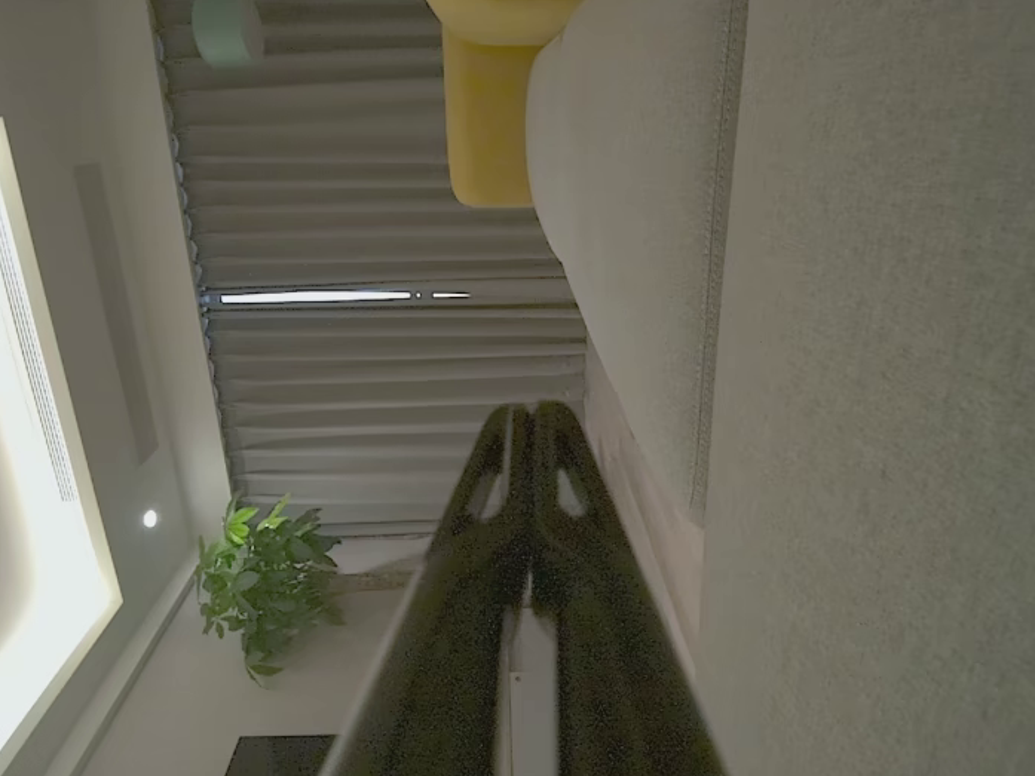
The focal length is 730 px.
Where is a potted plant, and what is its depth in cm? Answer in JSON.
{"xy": [262, 577], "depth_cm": 330.3}
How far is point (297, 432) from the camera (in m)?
4.068
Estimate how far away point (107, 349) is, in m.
3.406
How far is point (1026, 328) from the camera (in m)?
0.163
